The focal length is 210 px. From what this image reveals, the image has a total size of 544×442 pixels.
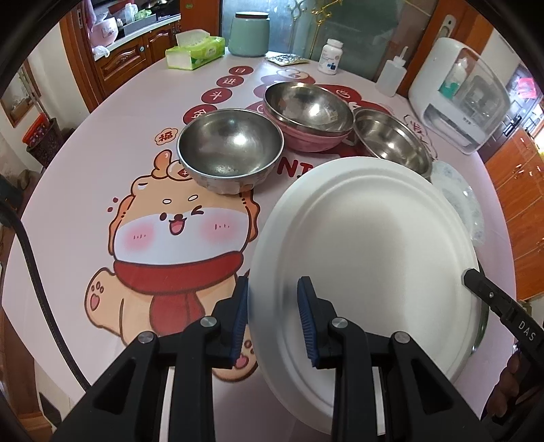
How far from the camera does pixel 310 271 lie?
135mm

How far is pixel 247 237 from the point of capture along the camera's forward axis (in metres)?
0.22

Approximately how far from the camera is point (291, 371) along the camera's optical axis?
98mm

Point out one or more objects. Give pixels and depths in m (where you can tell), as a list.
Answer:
- steel bowl (230, 146): 0.225 m
- teal jar (249, 34)
- white appliance (459, 102)
- pink bowl (308, 112): 0.258 m
- squeeze bottle (391, 77): 0.375 m
- pill bottle (330, 56): 0.370 m

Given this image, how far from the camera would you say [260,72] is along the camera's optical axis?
378 millimetres

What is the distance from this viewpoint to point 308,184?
14.1cm

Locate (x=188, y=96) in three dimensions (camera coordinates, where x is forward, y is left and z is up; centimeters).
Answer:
(31.4, 15.5, 25.3)

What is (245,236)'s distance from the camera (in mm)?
217

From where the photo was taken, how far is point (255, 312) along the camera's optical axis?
0.11m

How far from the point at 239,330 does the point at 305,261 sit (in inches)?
2.68

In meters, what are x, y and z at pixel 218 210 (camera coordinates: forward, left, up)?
(0.225, 0.058, 0.023)

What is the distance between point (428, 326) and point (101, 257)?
340 mm

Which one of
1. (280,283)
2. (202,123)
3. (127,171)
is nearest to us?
(280,283)

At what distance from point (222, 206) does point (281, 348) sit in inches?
6.59

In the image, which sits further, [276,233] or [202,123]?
[202,123]

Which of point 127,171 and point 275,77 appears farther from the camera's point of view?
point 275,77

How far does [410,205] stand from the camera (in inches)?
6.34

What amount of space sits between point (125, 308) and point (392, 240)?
26.3 centimetres
